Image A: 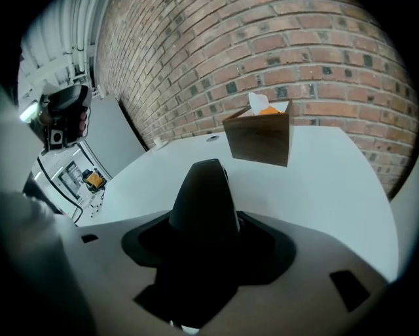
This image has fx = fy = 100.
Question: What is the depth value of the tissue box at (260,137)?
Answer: Looks like 0.165 meters.

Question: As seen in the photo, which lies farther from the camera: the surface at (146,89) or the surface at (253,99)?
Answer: The surface at (146,89) is the farther one.

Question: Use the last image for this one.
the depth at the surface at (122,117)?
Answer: Maybe 0.823 meters.

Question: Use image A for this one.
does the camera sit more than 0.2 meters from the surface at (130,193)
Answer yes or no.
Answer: yes

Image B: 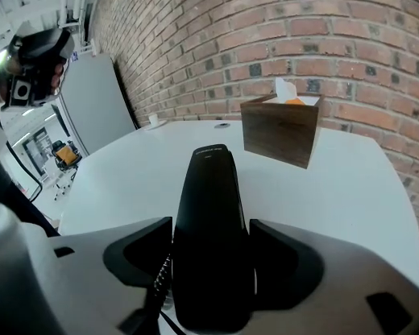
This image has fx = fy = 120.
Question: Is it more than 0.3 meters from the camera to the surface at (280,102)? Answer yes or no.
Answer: no

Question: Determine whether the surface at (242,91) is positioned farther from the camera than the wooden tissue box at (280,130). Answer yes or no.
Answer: yes

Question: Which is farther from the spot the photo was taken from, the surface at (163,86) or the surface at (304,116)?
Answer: That's the surface at (163,86).

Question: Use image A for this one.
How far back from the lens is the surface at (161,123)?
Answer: I'd say 0.714 meters.

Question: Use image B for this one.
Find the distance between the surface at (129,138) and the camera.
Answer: That's 0.676 meters.

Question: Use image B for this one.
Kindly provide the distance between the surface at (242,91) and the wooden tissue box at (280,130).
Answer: Roughly 0.310 meters.

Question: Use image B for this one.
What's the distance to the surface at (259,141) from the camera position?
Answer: 0.213 meters or so.

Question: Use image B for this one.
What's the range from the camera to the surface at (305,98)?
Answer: I'd estimate 0.233 meters.

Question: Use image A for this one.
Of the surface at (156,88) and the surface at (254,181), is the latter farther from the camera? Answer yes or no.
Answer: no

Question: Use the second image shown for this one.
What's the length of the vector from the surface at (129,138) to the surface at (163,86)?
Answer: Roughly 0.384 meters.

